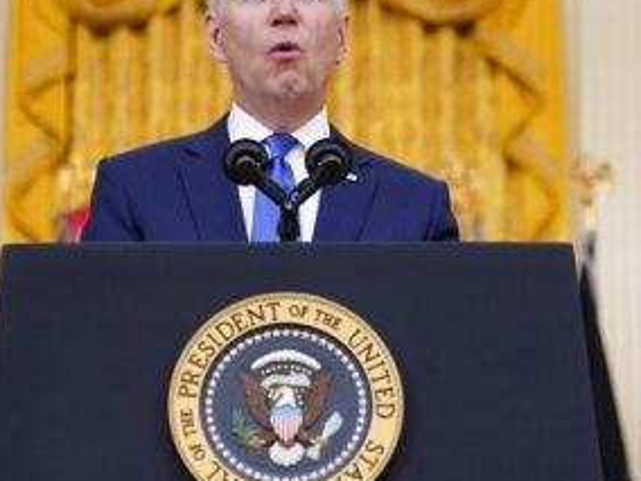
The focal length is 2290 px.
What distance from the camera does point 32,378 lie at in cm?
227

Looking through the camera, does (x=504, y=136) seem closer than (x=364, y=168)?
No

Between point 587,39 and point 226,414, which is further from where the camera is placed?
point 587,39

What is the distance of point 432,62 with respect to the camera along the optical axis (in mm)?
9995

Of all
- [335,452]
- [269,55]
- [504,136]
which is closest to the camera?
[335,452]

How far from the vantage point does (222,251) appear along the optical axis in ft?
7.58

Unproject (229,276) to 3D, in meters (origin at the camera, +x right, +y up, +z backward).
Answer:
(-0.09, -0.04, -2.30)

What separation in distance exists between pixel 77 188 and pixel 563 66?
2.16 metres

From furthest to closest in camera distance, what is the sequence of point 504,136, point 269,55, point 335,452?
point 504,136
point 269,55
point 335,452

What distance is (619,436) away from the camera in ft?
29.0

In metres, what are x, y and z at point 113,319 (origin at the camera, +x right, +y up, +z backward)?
(-0.21, -0.08, -2.29)

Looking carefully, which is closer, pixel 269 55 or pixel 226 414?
pixel 226 414

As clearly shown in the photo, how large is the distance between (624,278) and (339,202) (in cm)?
696

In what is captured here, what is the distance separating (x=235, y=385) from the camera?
226 centimetres

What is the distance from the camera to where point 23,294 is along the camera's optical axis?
7.56 feet

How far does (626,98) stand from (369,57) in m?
1.12

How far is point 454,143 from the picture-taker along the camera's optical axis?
987 centimetres

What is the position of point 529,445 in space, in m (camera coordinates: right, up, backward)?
(0.21, -0.20, -2.26)

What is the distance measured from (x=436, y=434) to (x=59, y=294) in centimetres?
40

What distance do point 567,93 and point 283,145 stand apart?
7.18 meters

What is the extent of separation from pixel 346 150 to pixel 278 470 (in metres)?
0.59

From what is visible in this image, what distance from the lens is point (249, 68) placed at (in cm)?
286

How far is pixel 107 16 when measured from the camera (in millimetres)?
9890
